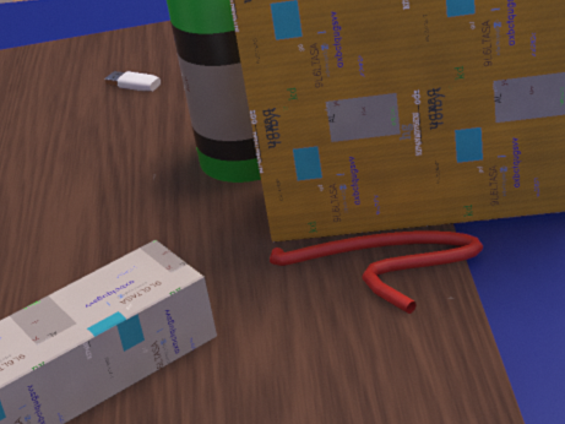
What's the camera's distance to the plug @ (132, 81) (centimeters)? 81.5 centimeters
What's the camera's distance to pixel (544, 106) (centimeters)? 59.7 centimeters
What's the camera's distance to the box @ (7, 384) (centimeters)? 51.7 centimeters
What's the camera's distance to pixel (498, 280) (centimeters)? 59.7 centimeters
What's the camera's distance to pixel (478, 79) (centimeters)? 58.8 centimeters
